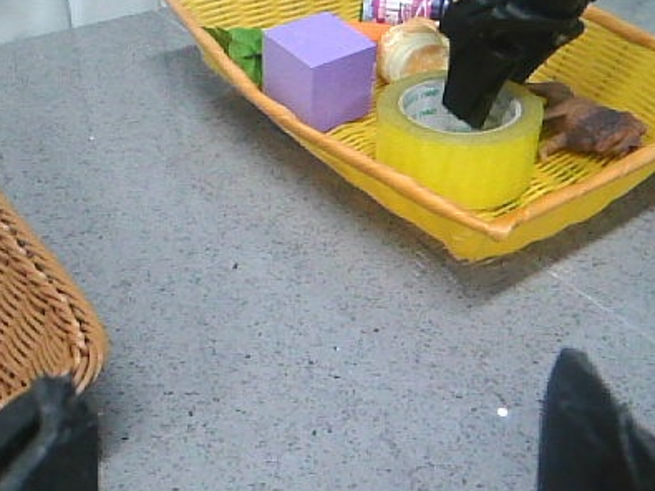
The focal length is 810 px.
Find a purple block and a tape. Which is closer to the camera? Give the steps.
Purple block: pixel (320, 60), depth ≈ 56.7 cm
Tape: pixel (481, 168), depth ≈ 51.1 cm
Compare the depths: 51.1 < 56.7
Closer to the camera: tape
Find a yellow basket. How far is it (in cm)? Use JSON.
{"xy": [622, 65], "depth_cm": 63.0}
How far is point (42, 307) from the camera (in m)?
0.38
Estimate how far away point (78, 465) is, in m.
0.10
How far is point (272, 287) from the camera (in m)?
0.48
